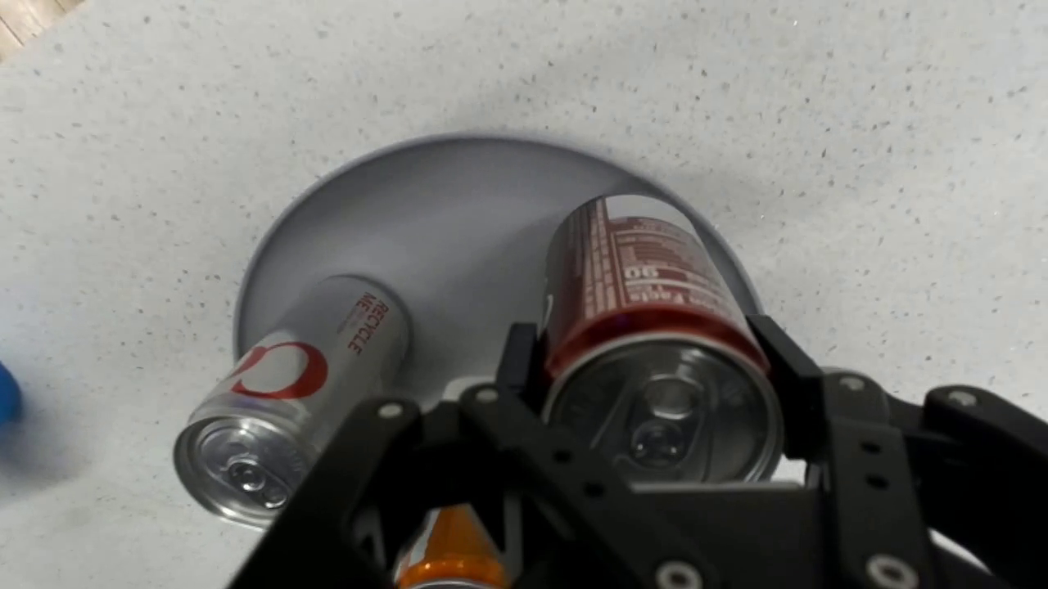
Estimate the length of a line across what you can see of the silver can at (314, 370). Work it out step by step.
Real size ≈ 11.3 cm
Edges: (199, 502), (386, 289)
Size in the image = √((386 - 199)² + (502 - 289)²) = 283 px
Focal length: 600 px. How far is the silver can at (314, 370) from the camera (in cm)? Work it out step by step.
Depth = focal length · real size / size in the image = 600 · 11.3 / 283 = 24.0 cm
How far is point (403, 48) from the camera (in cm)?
23.9
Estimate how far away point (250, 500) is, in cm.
21.2
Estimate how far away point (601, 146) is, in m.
0.253
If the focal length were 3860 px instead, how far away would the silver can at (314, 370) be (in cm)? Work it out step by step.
Depth = focal length · real size / size in the image = 3860 · 11.3 / 283 = 154.1 cm
